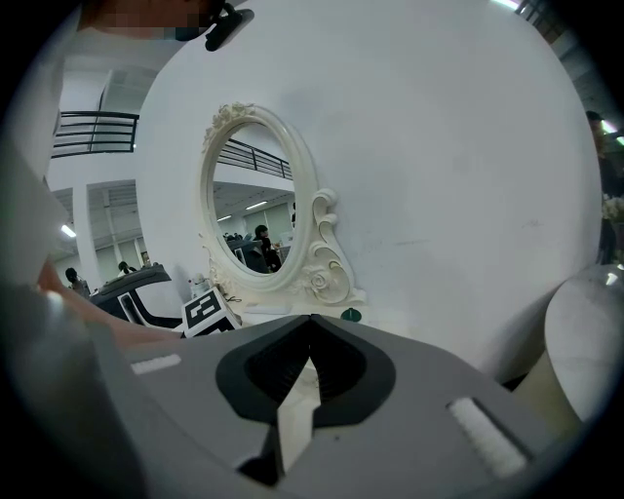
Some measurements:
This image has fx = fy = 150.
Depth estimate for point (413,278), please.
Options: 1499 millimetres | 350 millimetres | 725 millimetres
350 millimetres
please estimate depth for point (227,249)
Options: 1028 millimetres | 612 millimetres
612 millimetres
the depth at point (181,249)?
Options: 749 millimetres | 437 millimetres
749 millimetres
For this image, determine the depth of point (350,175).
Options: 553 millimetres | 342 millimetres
342 millimetres
